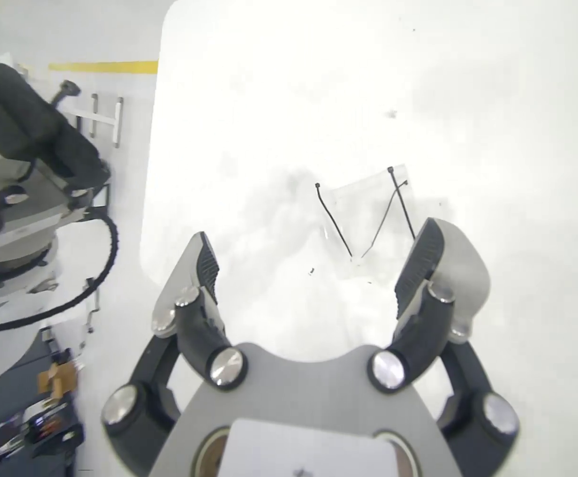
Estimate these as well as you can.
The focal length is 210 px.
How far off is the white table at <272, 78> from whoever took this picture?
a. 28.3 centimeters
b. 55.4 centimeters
a
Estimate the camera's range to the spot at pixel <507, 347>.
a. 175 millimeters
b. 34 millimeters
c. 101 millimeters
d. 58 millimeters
a
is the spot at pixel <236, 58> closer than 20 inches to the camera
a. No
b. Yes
b
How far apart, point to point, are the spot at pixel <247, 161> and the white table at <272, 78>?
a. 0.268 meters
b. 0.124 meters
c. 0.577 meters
b
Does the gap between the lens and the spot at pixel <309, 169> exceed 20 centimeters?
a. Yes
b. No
a
